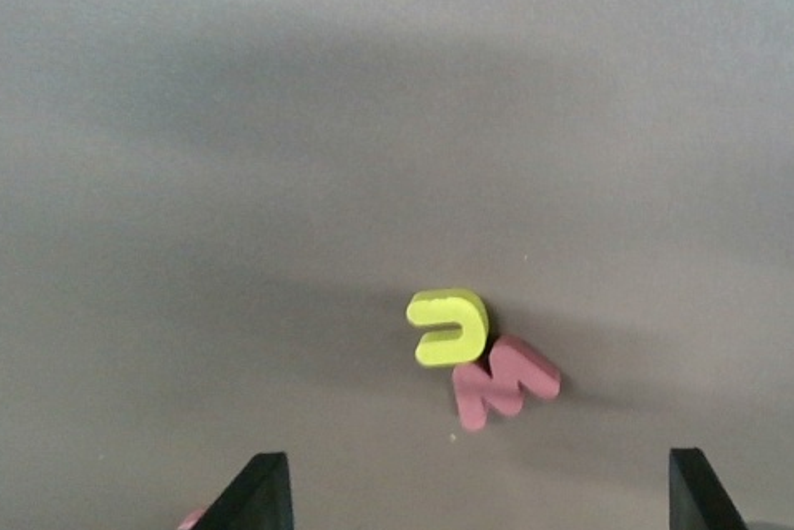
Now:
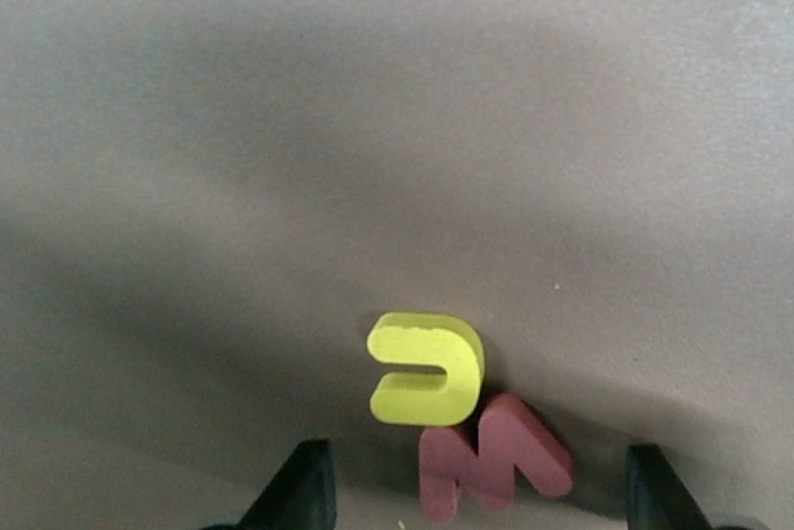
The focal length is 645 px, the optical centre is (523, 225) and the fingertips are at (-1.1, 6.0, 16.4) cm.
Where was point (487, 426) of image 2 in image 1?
[495, 358]
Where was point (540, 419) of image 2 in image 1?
[532, 348]
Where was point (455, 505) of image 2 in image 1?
[484, 414]
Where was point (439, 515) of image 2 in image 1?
[474, 423]
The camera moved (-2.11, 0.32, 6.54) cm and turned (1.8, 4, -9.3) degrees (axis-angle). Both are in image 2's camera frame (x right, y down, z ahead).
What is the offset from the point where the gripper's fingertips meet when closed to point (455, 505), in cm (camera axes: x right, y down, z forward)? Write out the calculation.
Same point in image 1: (484, 414)
Lens distortion: small
Corrected for the turn = (484, 414) rotated by (-1.8, -4, 9.3) degrees = (406, 425)
Parallax in y = 425 − 505 = -80 px
Pixels from centre = 425 − 225 = 200 px
Depth = (focal length × move down − pixels from centre × move ahead) / parallax = (645 × 0.32 − 200 × 6.54) / (-80) = (206.4 − 1308) / (-80) = -1101.6 / (-80) = 13.8 cm
Right of the camera = (x − centre x) × depth / focal length = (455 − 523) × 13.8 / 645 = -1.5 cm
Down from the camera = (y − centre y) × depth / focal length = (505 − 225) × 13.8 / 645 = 6.0 cm
Offset = (right, down, depth) − fingertips = (-1.5, 6.0, 13.8) − (-1.1, 6.0, 16.4) = (-0.4, 0.0, -2.6) cm
Between the fingers? maybe
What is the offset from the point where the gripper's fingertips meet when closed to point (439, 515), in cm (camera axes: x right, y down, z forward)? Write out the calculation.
Same point in image 1: (474, 423)
Lens distortion: small
Corrected for the turn = (474, 423) rotated by (-1.8, -4, 9.3) degrees = (394, 433)
Parallax in y = 433 − 515 = -82 px
Pixels from centre = 433 − 225 = 208 px
Depth = (focal length × move down − pixels from centre × move ahead) / parallax = (645 × 0.32 − 208 × 6.54) / (-82) = (206.4 − 1360.32) / (-82) = -1153.92 / (-82) = 14.1 cm
Right of the camera = (x − centre x) × depth / focal length = (439 − 523) × 14.1 / 645 = -1.8 cm
Down from the camera = (y − centre y) × depth / focal length = (515 − 225) × 14.1 / 645 = 6.3 cm
Offset = (right, down, depth) − fingertips = (-1.8, 6.3, 14.1) − (-1.1, 6.0, 16.4) = (-0.7, 0.3, -2.3) cm
Between the fingers? yes
